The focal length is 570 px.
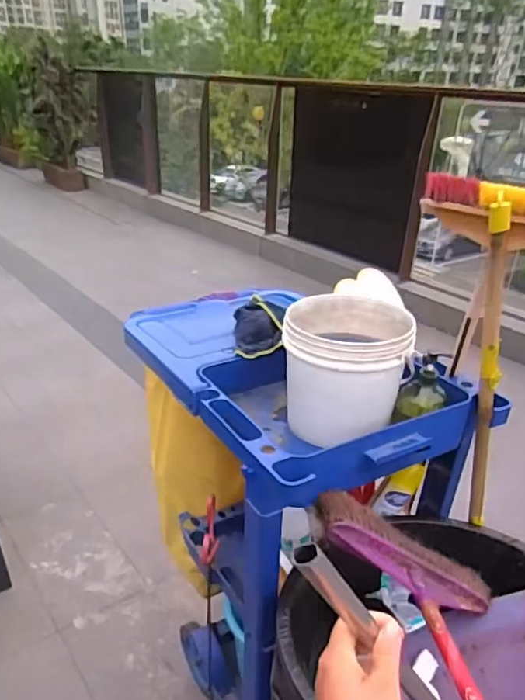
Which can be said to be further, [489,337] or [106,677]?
[106,677]

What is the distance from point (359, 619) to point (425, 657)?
1.904 ft

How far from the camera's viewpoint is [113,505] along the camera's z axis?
6.782 ft

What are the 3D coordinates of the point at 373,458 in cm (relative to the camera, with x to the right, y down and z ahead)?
(17.0, 17.0, 85.7)

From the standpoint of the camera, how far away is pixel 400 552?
32.21 inches

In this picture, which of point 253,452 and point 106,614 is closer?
point 253,452

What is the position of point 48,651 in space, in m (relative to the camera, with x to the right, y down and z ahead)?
(-0.622, 0.875, 1.510)

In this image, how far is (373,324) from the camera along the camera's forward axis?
1.061m

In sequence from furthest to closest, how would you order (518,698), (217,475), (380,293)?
(217,475)
(380,293)
(518,698)

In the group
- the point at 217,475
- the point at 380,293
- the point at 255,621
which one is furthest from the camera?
the point at 217,475

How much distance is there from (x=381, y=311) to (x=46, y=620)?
135.0 cm

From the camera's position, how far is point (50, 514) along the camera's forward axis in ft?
6.485

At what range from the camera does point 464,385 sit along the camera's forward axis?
1.026 meters

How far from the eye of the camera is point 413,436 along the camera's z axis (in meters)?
0.911

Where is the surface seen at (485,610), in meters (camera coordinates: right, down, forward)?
(0.354, 0.413, 0.846)

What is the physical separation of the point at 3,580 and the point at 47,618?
18.1 cm

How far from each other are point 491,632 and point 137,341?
33.48 inches

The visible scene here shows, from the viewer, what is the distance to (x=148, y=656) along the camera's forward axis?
4.883ft

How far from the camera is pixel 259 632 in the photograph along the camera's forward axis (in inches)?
37.61

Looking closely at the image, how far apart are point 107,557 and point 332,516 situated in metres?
1.308

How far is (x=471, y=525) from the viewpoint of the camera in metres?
1.063

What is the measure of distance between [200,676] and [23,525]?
93.6cm

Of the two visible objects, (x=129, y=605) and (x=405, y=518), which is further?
(x=129, y=605)
